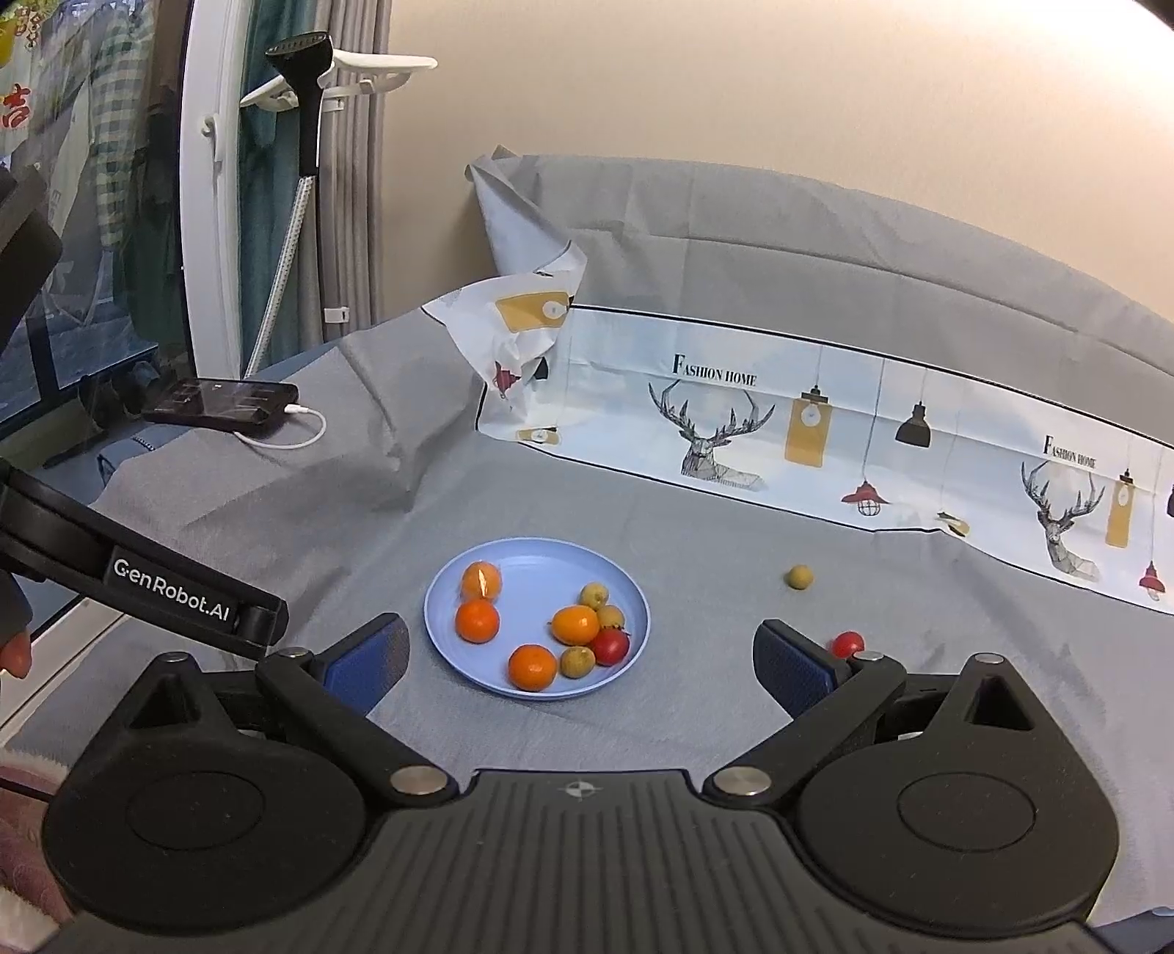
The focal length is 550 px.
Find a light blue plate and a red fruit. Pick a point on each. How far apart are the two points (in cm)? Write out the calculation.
Light blue plate: pixel (544, 574), depth ≈ 52.8 cm
Red fruit: pixel (613, 643), depth ≈ 43.8 cm
Offset across the image ≈ 7.7 cm
Depth offset = 52.8 − 43.8 = 9.0 cm
Total distance = √(offset across the image² + depth offset²) = √(7.7² + 9.0²) = 11.8 cm
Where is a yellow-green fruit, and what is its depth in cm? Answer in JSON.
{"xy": [577, 660], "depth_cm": 42.1}
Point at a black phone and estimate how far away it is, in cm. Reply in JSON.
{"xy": [250, 409], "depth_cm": 41.9}
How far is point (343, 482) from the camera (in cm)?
48.6
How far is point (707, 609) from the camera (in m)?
0.52
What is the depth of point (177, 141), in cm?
77.1
